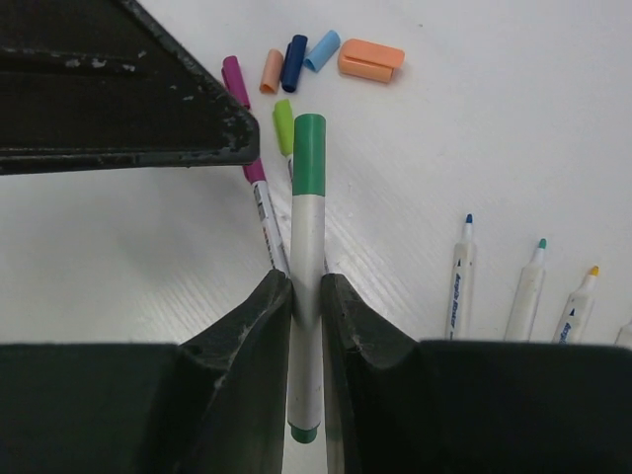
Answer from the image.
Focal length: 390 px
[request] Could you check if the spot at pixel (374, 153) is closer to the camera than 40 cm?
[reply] yes
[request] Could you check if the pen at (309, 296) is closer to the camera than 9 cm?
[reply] no
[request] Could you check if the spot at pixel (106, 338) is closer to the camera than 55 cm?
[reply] yes
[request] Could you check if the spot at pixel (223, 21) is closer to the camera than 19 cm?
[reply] no
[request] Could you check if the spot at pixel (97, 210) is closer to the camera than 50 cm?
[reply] yes
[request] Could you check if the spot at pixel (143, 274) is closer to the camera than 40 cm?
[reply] yes
